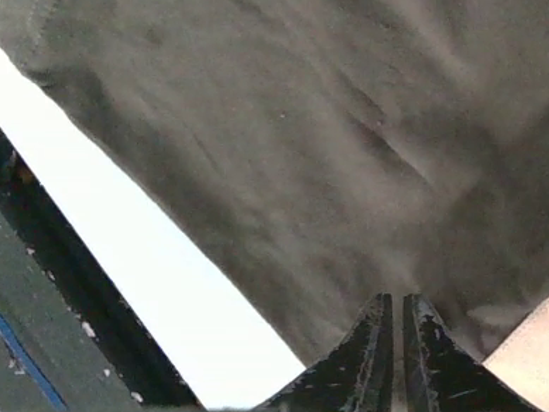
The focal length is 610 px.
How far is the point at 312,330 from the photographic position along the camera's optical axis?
178mm

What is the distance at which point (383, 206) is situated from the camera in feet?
0.515

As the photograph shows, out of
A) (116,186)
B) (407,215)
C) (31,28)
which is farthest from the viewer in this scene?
(116,186)

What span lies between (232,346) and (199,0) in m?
0.121

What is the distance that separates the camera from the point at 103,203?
0.825ft

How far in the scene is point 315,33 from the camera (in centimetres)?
15.6

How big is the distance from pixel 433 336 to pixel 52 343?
243mm

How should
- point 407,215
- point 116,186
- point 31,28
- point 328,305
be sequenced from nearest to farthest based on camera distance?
point 407,215 < point 328,305 < point 31,28 < point 116,186

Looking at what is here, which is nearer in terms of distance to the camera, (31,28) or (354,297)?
(354,297)

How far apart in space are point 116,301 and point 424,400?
20.8 cm

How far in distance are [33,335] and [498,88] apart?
26.2 centimetres

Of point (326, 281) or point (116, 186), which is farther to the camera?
point (116, 186)

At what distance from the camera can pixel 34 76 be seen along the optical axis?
0.216 metres

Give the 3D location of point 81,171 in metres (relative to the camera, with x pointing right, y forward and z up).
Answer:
(-0.072, 0.253, 0.013)

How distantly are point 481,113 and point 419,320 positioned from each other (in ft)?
0.172

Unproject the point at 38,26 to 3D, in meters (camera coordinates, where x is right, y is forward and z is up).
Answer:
(-0.070, 0.207, 0.055)

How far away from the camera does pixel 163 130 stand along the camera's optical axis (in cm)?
19.8

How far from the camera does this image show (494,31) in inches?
5.06

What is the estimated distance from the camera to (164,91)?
193 millimetres

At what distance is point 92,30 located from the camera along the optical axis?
0.663 ft

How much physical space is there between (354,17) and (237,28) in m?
0.037

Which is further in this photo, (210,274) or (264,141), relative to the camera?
(210,274)

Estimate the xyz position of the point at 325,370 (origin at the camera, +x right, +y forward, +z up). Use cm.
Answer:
(0.8, 9.4, -2.6)
